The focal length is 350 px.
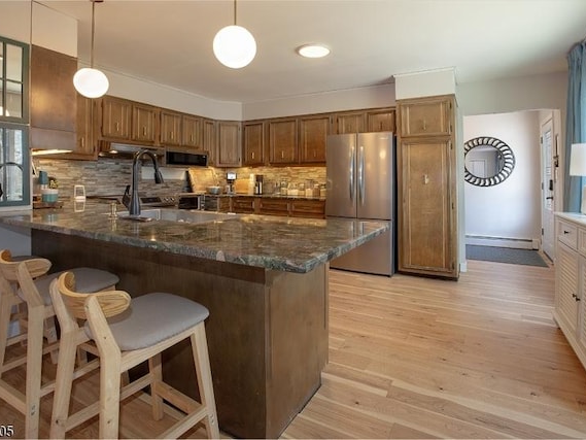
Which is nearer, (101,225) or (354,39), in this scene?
(101,225)

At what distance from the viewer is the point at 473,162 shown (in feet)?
22.1

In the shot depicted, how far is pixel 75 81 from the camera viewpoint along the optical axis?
8.32 feet

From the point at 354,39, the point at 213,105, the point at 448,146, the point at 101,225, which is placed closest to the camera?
the point at 101,225

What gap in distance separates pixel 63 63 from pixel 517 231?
7016 millimetres

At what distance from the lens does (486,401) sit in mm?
1882

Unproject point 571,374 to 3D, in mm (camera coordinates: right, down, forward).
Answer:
(1664, 925, 2139)

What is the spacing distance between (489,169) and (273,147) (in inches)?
161

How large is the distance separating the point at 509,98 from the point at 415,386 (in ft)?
13.3

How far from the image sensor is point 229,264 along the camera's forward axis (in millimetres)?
1490

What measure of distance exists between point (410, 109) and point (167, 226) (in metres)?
3.57

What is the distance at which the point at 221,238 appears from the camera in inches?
55.3

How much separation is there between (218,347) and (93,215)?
4.23 feet

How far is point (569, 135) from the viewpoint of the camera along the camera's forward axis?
11.5 feet

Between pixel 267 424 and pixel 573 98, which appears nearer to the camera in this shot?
pixel 267 424

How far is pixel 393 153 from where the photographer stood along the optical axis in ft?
14.8

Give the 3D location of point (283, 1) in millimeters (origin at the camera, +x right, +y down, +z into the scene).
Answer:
(-70, -1619, 2612)

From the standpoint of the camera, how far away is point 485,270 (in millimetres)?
4719

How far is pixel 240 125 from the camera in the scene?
19.5 ft

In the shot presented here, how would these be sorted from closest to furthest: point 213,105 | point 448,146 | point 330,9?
1. point 330,9
2. point 448,146
3. point 213,105

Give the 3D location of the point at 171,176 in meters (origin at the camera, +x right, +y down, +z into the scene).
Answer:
(-1.88, -0.67, 5.42)

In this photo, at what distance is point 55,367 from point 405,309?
8.96ft

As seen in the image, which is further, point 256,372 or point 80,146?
point 80,146
